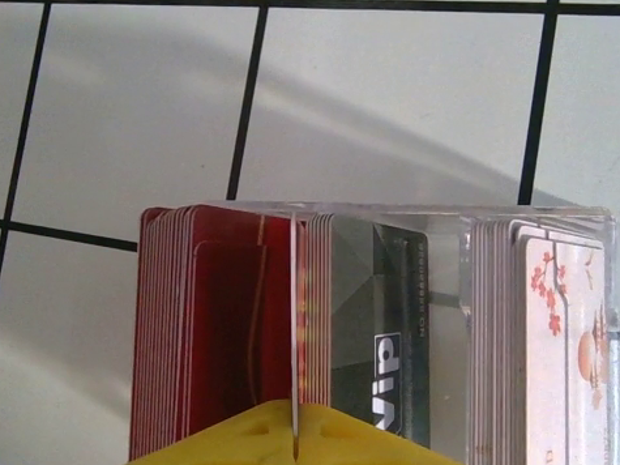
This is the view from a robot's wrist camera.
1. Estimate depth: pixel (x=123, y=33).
Depth: 20.9 cm.
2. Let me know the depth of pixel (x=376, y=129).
Depth: 18.3 cm.
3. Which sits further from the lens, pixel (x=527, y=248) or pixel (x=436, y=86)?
That would be pixel (x=436, y=86).
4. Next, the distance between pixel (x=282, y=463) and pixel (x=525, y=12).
Somewhere around 16.7 cm.
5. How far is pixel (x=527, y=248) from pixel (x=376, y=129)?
~8.0 cm
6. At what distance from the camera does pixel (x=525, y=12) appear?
About 17.6 cm from the camera.
